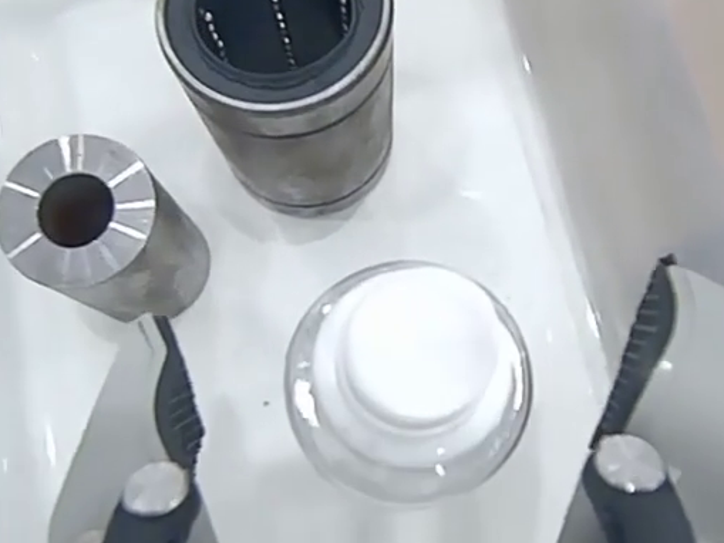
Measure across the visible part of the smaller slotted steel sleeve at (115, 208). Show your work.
Real size: about 3.6 cm
Endpoints: (71, 298), (141, 158)
Apparent size = sqrt((141 - 71)^2 + (298 - 158)^2) = 157 px
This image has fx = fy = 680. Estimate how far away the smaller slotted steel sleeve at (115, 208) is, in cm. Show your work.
Distance from the camera = focal length * real size / apparent size = 680 * 3.6 / 157 = 15.6 cm
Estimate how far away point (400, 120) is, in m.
0.215
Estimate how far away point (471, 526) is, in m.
0.194
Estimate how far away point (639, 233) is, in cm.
17.4
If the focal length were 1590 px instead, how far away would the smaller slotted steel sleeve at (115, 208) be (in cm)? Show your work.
Distance from the camera = focal length * real size / apparent size = 1590 * 3.6 / 157 = 36.5 cm
